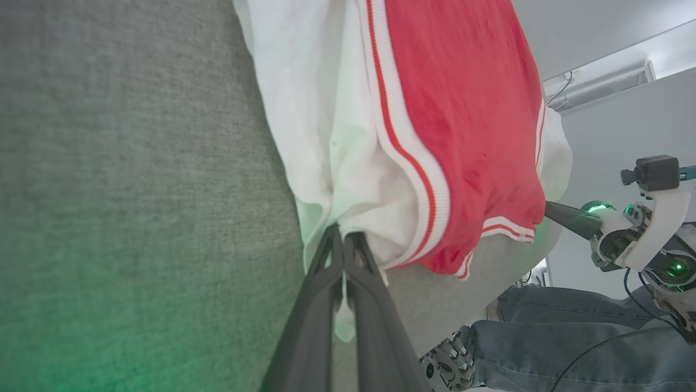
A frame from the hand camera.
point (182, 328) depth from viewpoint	0.078 m
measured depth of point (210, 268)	0.083 m
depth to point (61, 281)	0.061 m
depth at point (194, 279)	0.080 m
